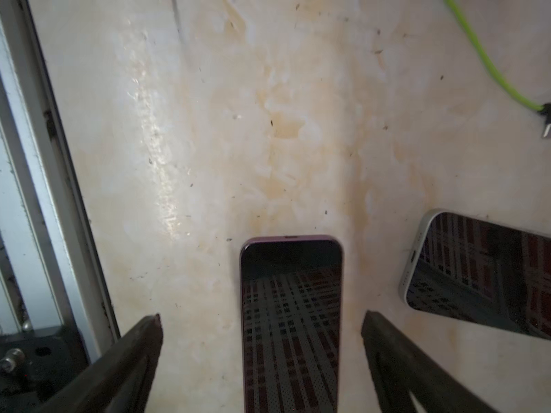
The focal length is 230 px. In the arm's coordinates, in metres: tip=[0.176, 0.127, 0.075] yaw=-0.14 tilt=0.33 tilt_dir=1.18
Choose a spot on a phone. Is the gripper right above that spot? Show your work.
Phone: at (291, 268)
Where the gripper would land: (251, 264)
Offset right in the image ≈ 0.029 m
Offset up in the image ≈ -0.004 m
Image right, in the arm's axes = (cos(yaw), sin(yaw)) = (cos(-0.14), sin(-0.14)) = (0.990, -0.140)
Image up, in the arm's axes = (-sin(yaw), cos(yaw)) = (0.140, 0.990)
Move = offset right × image right + offset up × image up = 0.029 × (0.990, -0.140) + (-0.004) × (0.140, 0.990) = (0.028, -0.008) m
Target = tip + move = (0.176, 0.127) + (0.028, -0.008) = (0.204, 0.119) m
Distance to move = √(0.028² + (-0.008)²) = 0.029 m
Lined up (within 0.02 m)? 0.029 ≥ 0.02, so no
